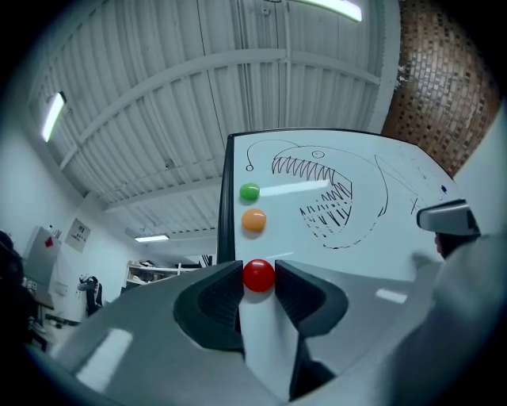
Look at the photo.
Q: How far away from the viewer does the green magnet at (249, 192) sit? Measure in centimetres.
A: The range from the camera to the green magnet at (249, 192) is 16.8 centimetres.
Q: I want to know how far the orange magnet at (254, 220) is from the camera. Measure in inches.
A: The camera sees the orange magnet at (254, 220) at a depth of 5.4 inches.
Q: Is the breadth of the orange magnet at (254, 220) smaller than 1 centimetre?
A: no
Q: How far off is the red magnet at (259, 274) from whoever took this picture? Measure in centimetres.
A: From where the picture was taken, the red magnet at (259, 274) is about 9.9 centimetres away.
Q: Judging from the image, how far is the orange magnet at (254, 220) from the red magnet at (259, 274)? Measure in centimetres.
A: A straight line from the orange magnet at (254, 220) to the red magnet at (259, 274) would be 5.8 centimetres long.
